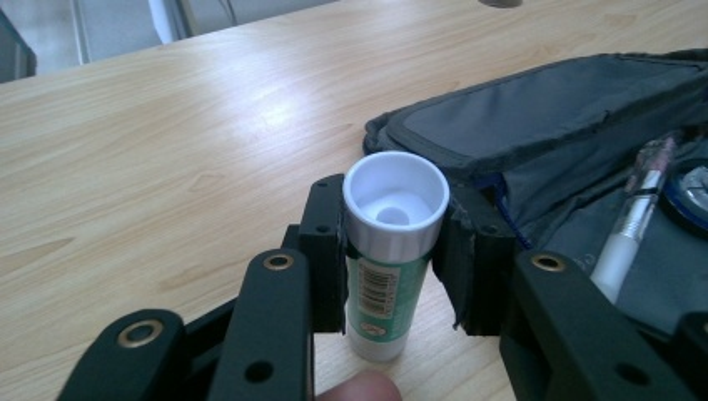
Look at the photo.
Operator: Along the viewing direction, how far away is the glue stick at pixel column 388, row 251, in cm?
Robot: Somewhere near 8.8cm.
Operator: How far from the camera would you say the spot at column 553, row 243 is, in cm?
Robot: Looks like 18.0cm.
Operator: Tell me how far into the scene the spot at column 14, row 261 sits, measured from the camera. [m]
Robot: 0.182m or so.
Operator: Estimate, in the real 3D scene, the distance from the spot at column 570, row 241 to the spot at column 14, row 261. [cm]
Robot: It comes to 28.1cm.
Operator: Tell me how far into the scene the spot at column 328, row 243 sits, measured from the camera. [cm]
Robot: It's about 7.8cm away.
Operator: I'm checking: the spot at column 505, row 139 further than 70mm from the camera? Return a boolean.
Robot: True
